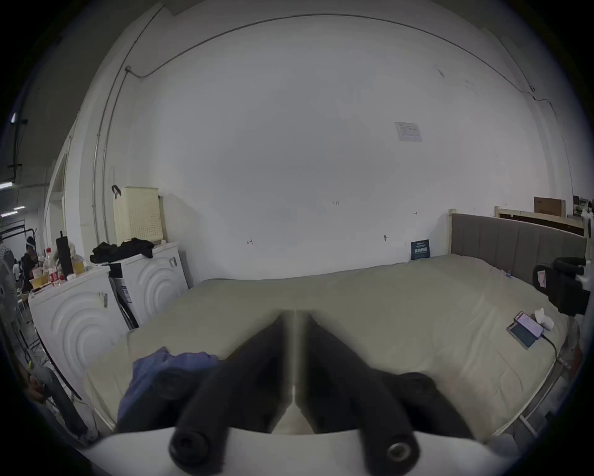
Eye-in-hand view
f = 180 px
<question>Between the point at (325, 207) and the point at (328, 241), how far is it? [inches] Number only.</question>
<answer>9.1</answer>
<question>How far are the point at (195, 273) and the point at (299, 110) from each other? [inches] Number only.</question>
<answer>61.3</answer>
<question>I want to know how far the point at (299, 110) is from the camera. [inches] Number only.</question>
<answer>41.9</answer>
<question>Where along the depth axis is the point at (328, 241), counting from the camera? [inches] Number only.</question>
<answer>47.2</answer>
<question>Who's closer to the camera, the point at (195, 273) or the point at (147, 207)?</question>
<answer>point at (147, 207)</answer>
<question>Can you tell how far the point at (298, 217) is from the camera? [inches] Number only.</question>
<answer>47.0</answer>
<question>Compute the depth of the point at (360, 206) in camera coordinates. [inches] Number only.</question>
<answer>45.1</answer>
